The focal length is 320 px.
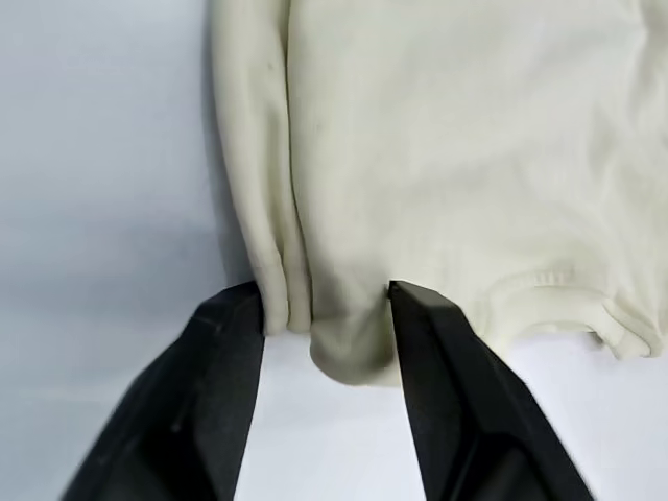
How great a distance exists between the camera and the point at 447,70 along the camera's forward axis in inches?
4.32

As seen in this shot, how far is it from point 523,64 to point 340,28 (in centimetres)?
8.5

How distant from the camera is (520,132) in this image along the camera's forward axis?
0.421ft

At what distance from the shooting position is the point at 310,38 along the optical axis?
8.2 centimetres

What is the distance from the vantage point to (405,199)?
0.104 m

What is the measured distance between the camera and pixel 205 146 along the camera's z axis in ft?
0.282

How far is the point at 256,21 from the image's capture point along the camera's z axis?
7.8 centimetres

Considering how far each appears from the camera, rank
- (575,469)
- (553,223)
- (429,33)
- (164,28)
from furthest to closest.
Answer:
(553,223) > (429,33) > (164,28) > (575,469)

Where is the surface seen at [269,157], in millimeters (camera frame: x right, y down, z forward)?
(-16, -29, 83)

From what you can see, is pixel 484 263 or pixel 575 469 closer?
pixel 575 469

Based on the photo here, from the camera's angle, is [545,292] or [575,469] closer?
[575,469]

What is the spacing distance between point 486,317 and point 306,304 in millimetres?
84

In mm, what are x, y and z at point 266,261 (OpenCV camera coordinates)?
(-18, -2, 84)

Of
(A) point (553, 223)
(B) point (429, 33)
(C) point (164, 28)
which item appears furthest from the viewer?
(A) point (553, 223)

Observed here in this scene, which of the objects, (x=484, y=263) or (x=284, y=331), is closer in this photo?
(x=284, y=331)

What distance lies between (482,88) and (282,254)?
3.88 inches

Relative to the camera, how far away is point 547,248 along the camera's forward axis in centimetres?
14.3

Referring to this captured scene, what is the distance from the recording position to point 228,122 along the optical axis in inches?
3.06

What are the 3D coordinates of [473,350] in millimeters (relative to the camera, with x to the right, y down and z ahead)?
(28, 16, 63)

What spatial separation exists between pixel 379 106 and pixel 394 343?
72mm

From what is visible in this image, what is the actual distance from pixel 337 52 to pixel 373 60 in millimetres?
13

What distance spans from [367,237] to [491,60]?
0.087m

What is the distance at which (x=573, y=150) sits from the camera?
14.7 centimetres
